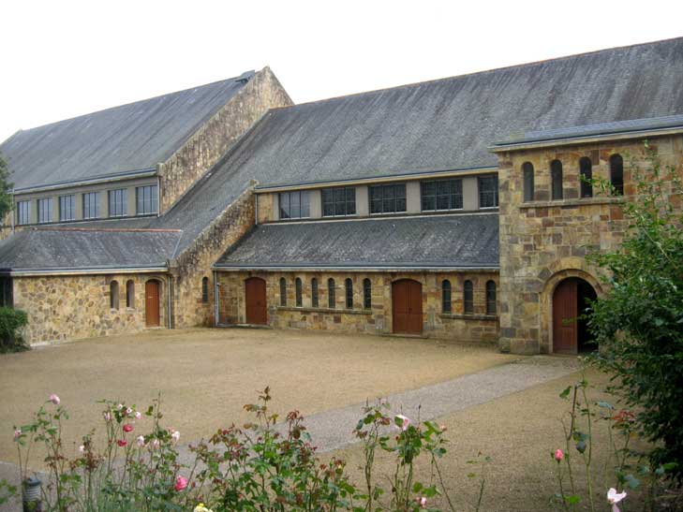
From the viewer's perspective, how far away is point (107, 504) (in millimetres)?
6750

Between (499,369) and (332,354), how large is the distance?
5.55 metres

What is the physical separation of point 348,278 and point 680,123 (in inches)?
513

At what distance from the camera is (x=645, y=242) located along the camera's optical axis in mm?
8617

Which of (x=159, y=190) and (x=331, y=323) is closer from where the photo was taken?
(x=331, y=323)

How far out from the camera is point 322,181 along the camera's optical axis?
31781 millimetres

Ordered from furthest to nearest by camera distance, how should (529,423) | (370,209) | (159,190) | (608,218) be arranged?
(159,190)
(370,209)
(608,218)
(529,423)

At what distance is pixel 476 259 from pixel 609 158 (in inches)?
239

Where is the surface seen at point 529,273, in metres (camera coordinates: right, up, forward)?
(5.23, -0.49, 21.25)

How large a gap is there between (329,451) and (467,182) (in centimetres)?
1824

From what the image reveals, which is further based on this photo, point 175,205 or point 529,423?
point 175,205

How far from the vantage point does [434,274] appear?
25.8m

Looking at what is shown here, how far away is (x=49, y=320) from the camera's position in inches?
1072

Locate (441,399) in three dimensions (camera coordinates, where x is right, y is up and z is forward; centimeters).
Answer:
(203, -290, 1547)

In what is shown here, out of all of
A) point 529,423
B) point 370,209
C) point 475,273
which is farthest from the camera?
point 370,209

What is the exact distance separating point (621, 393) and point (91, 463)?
11.2 meters

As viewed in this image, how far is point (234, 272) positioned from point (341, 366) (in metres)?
12.7

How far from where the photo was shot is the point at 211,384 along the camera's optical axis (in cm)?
1805

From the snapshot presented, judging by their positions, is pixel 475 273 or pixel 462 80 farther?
pixel 462 80

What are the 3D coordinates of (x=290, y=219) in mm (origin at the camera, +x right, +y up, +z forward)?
(-2219, 1602, 33562)

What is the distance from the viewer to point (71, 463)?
275 inches

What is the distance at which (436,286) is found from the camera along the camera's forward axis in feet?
84.8

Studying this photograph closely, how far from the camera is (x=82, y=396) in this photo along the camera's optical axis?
55.1 feet
